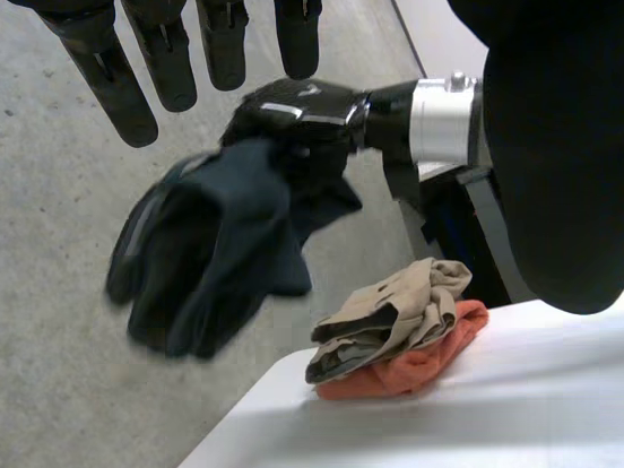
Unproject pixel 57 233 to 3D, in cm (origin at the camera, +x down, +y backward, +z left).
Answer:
(-0.1, -65.3, 37.8)

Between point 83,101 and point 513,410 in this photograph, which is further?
point 83,101

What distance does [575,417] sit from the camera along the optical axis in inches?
16.40

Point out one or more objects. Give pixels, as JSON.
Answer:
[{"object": "dark garment", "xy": [209, 250]}]

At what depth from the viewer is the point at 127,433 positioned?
645 mm

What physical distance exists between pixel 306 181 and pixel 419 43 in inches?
87.96

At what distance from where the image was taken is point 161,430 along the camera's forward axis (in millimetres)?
687

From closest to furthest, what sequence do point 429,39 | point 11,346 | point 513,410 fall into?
point 513,410 → point 11,346 → point 429,39

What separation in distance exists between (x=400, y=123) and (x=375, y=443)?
373mm

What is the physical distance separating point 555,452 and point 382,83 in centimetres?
175.5

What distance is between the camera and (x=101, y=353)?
2.134ft

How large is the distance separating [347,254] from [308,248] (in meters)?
0.195

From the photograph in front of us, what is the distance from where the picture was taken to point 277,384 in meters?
0.807

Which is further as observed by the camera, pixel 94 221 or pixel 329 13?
pixel 329 13

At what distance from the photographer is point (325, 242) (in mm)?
1230

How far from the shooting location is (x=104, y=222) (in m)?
0.720

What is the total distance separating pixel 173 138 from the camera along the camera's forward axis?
89.6cm

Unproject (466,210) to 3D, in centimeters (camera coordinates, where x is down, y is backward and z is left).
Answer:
(-9.5, -183.3, -63.6)
